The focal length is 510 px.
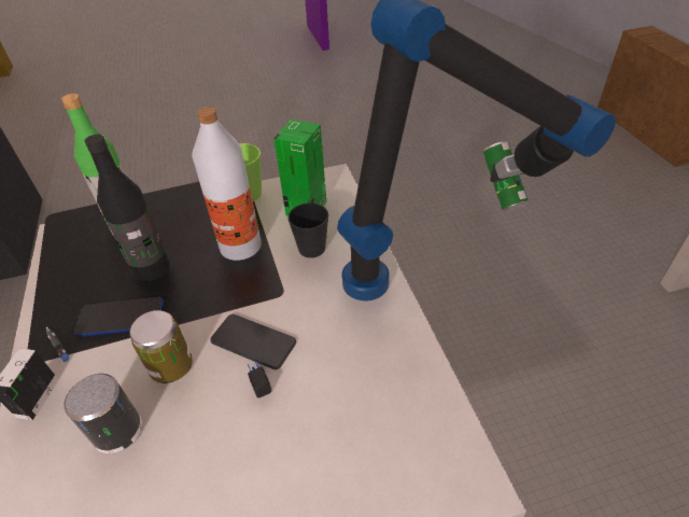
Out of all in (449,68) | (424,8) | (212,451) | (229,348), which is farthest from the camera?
(229,348)

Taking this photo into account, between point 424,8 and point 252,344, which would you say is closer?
point 424,8

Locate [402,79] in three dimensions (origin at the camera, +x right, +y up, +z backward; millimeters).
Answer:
(79, 246, -697)

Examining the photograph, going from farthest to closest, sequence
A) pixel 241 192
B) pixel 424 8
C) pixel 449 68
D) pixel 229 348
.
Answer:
pixel 241 192 > pixel 229 348 > pixel 449 68 > pixel 424 8

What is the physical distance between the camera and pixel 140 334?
0.780m

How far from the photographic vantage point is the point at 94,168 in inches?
39.32

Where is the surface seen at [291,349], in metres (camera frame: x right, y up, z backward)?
(-0.092, -0.157, -0.875)

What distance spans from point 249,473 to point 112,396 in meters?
0.221

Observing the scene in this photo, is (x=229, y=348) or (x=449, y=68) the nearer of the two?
(x=449, y=68)

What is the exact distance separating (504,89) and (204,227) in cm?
69.3

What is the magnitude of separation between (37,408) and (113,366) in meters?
0.125

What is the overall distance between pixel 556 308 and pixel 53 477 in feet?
5.022

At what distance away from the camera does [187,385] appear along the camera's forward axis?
2.757ft

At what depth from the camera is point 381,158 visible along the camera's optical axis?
30.36 inches

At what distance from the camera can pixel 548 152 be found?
0.833 metres

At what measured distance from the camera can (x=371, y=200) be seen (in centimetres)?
81.7

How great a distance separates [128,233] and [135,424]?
1.130 ft

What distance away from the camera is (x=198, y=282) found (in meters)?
1.003

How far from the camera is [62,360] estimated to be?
0.875 m

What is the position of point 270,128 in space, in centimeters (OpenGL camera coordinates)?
(-38.5, 67.8, -265.2)

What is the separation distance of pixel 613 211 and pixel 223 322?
1788mm

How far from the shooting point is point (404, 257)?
194.1 centimetres
